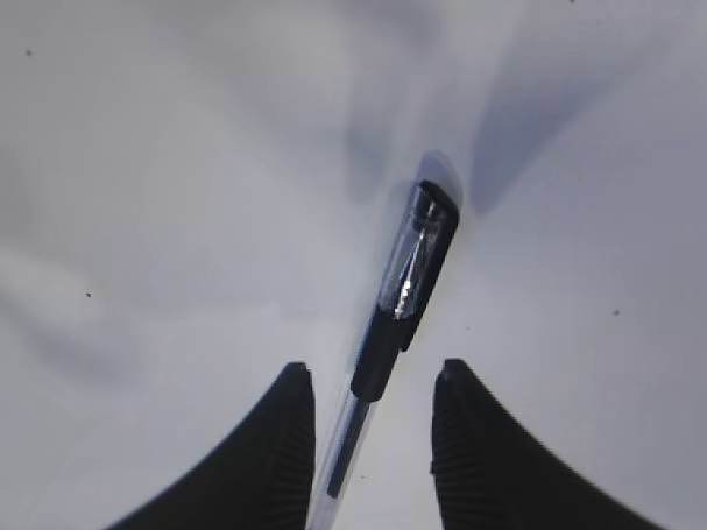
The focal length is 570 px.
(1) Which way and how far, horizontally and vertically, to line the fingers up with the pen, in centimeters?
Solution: The offset is 1.6 centimetres right and 2.5 centimetres up.
